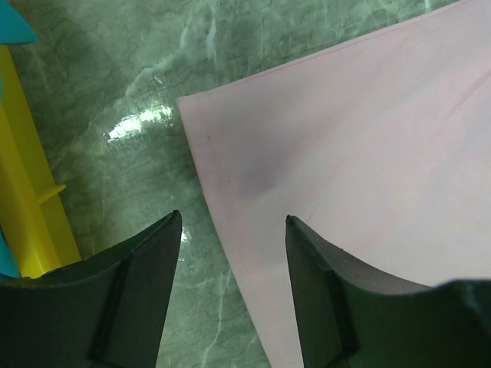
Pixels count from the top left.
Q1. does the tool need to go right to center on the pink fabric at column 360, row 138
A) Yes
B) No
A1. A

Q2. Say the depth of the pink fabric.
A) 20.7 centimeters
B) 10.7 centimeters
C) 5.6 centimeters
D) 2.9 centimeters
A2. A

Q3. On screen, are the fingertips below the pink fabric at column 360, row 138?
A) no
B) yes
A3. B

